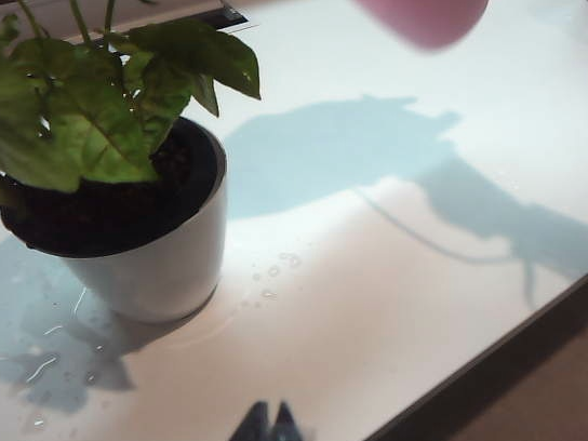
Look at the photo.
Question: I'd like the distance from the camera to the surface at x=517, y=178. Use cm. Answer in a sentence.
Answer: The distance from the camera to the surface at x=517, y=178 is 51.2 centimeters.

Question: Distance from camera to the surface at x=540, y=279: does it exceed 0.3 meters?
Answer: yes

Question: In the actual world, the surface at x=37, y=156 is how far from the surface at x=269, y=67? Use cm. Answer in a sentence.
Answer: The distance of the surface at x=37, y=156 from the surface at x=269, y=67 is about 49.4 centimeters.

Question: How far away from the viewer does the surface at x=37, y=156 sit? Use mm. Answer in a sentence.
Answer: The camera is separated from the surface at x=37, y=156 by 204 millimeters.

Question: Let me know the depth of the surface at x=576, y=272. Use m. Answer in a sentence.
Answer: From the viewpoint of this photo, the surface at x=576, y=272 is 0.429 meters away.

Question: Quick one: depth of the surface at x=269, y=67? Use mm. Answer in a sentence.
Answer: The surface at x=269, y=67 sits 659 millimeters from the camera.

